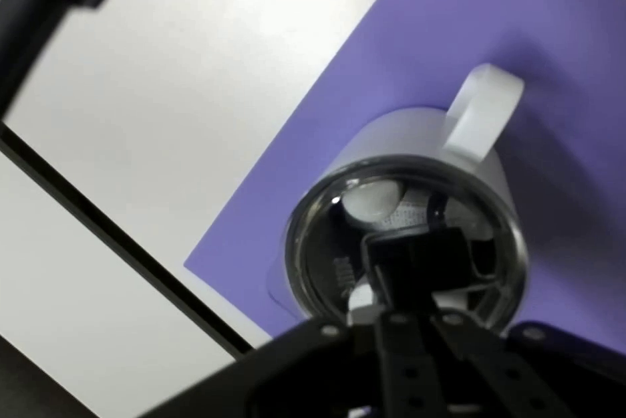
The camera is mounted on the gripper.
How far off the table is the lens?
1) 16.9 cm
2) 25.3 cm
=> 2) 25.3 cm
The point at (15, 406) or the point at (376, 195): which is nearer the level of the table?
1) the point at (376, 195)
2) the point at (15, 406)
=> 2) the point at (15, 406)
